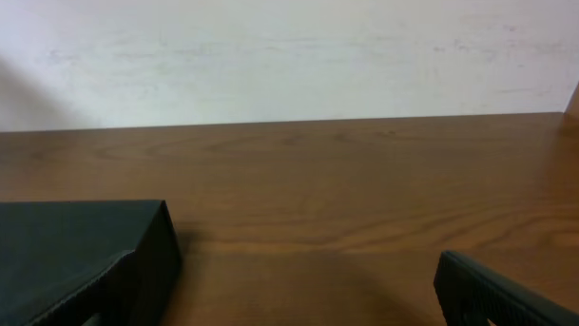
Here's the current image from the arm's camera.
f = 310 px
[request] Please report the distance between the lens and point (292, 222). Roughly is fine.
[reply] 36 cm.
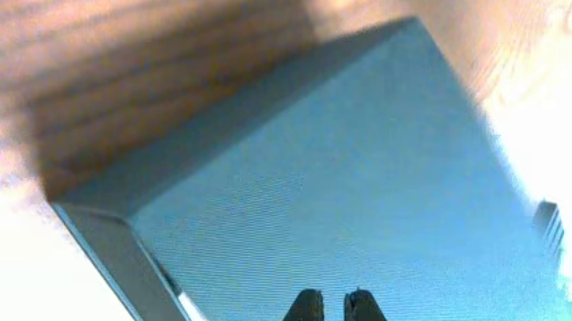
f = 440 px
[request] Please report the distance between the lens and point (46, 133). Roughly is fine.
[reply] 21 cm.
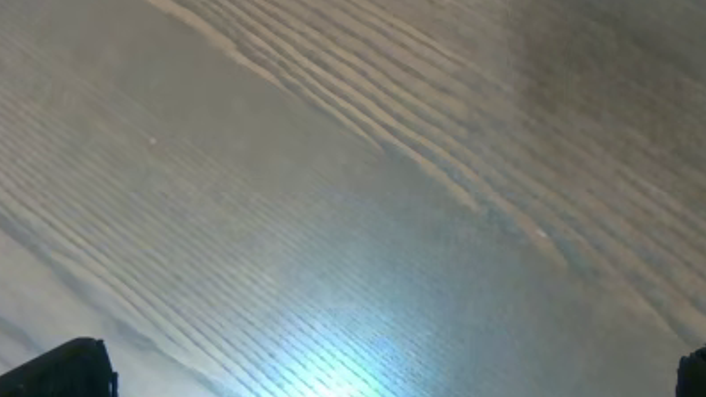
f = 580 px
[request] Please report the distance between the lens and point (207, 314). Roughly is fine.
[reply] 40 cm.
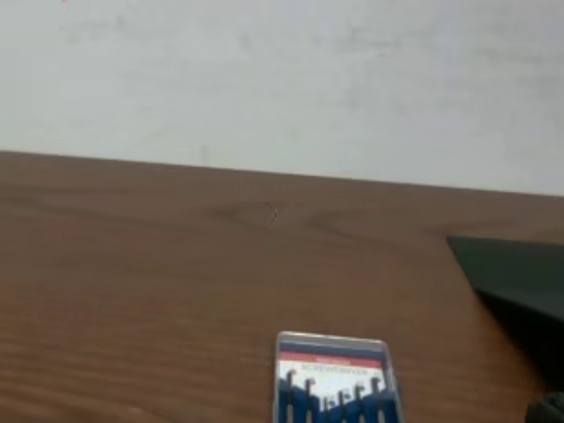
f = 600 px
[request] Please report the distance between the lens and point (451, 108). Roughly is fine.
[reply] 60 cm.
